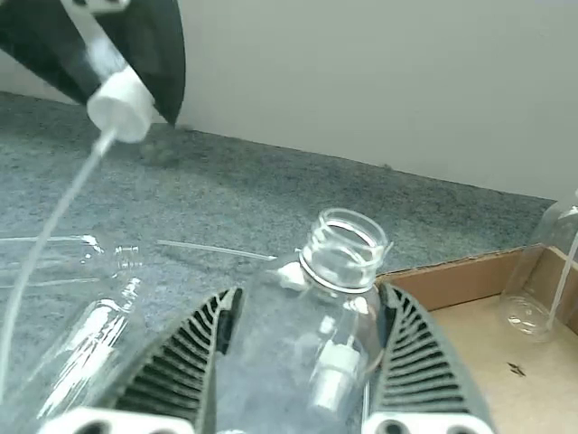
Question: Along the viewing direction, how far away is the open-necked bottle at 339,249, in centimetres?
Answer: That's 11.1cm.

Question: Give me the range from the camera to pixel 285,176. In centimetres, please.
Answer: 43.4cm or so.

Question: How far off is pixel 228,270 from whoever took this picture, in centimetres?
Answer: It's roughly 31.0cm from the lens.

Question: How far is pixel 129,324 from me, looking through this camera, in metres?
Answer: Around 0.261m.

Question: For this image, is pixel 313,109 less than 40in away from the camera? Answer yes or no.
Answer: yes

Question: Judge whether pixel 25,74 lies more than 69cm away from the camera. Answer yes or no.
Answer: no

